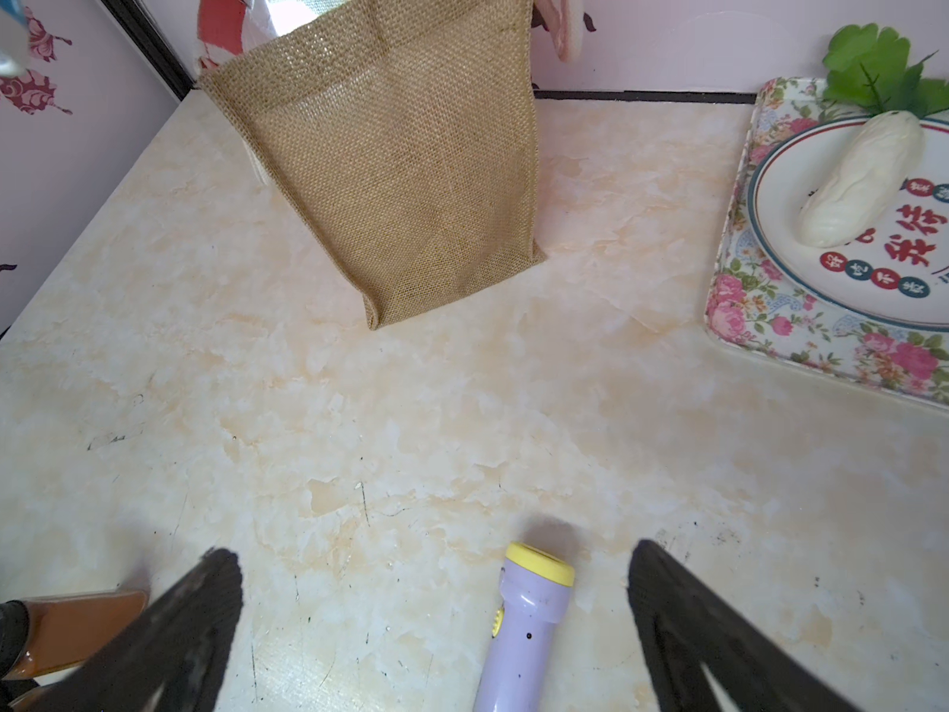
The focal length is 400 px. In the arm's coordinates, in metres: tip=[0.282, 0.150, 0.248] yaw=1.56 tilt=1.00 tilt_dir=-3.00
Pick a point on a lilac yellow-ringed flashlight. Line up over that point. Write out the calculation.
Lilac yellow-ringed flashlight: pixel (525, 616)
Going straight down, the gripper lands at: (504, 580)
Gap right in the picture ~ 0.012 m
Gap up in the picture ~ -0.019 m
Picture right, in the arm's axes = (cos(yaw), sin(yaw)) = (cos(1.56), sin(1.56)) = (0.011, 1.000)
Picture up, in the arm's axes = (-sin(yaw), cos(yaw)) = (-1.000, 0.011)
Move = gap right * picture right + gap up * picture up = 0.012 * (0.011, 1.000) + (-0.019) * (-1.000, 0.011) = (0.019, 0.012) m
New position = tip + move = (0.282, 0.150) + (0.019, 0.012) = (0.301, 0.162) m
Distance to move = sqrt(0.019**2 + 0.012**2) = 0.022 m
Lined up before the move (within 0.02 m)? 0.022 >= 0.02, so no
